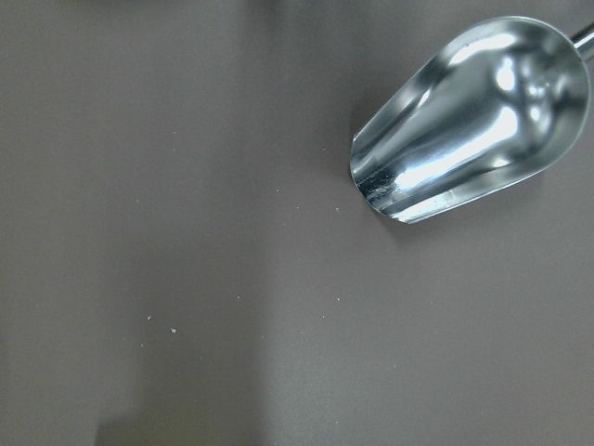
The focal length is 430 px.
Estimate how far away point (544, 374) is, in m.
0.305
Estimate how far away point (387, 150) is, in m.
0.291
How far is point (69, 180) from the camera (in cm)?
30.2
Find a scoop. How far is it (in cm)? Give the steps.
Location: (494, 109)
Edges: (446, 46), (514, 183)
Span in pixels = sqrt((514 - 446)^2 + (183 - 46)^2) = 153 px
Actual span: about 10.1 cm
Depth = focal length * actual span / span in pixels = 430 * 10.1 / 153 = 28.4 cm
